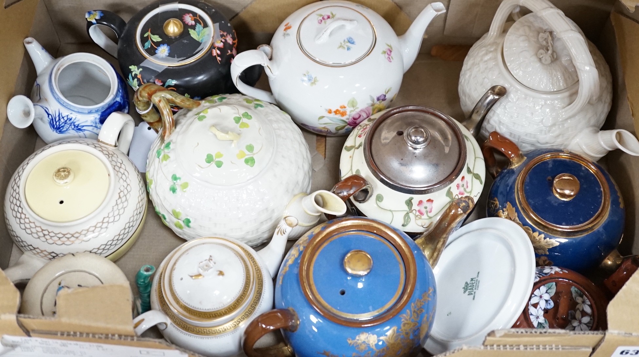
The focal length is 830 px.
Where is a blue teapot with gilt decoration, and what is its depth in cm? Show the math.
Position in the image: (556, 203)
Edge pixels: (483, 147), (615, 247)
Apparent size = √((615 − 483)² + (247 − 147)²) = 166 px
Physical size ≈ 17.5 cm
Depth = focal length × physical size / apparent size = 830 × 17.5 / 166 = 87.5 cm
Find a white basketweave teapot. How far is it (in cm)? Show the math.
Position in the image: (222, 164)
Edge pixels: (134, 100), (318, 214)
Apparent size = √((318 − 134)² + (214 − 100)²) = 216 px
Physical size ≈ 22.8 cm
Depth = focal length × physical size / apparent size = 830 × 22.8 / 216 = 87.6 cm
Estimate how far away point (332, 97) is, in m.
0.927
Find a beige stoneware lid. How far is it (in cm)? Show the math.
Position in the image: (67, 185)
Edge pixels: (26, 199), (108, 171)
Apparent size = √((108 − 26)² + (199 − 171)²) = 87 px
Physical size ≈ 9.0 cm
Depth = focal length × physical size / apparent size = 830 × 9.0 / 87 = 85.9 cm
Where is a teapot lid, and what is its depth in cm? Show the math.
Position in the image: (357, 272)
Edge pixels: (300, 264), (414, 279)
Apparent size = √((414 − 300)² + (279 − 264)²) = 115 px
Physical size ≈ 11.1 cm
Depth = focal length × physical size / apparent size = 830 × 11.1 / 115 = 80.1 cm
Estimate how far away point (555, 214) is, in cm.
87.2
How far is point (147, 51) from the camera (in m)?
0.940
